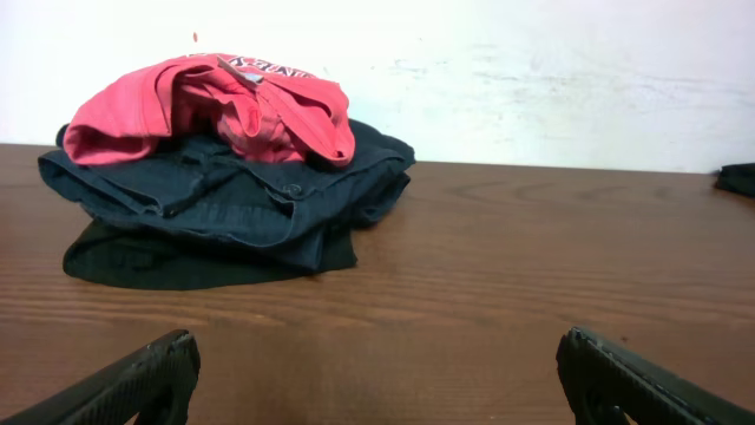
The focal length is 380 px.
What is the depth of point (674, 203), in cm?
57.1
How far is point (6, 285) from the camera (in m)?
0.329
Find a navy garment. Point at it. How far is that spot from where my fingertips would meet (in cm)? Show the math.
Where the fingertips would meet: at (376, 349), depth ≈ 9.5 cm
Navy garment: at (195, 193), depth ≈ 29.6 cm
Ahead = object depth − fingertip depth = 29.6 − 9.5 = 20.1 cm
Right of the fingertips ≈ -14.3 cm
Down from the fingertips ≈ -4.9 cm
Distance = √(ahead² + right² + down²) = √(20.1² + (-14.3)² + (-4.9)²) = 25.1 cm
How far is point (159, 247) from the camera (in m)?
0.343
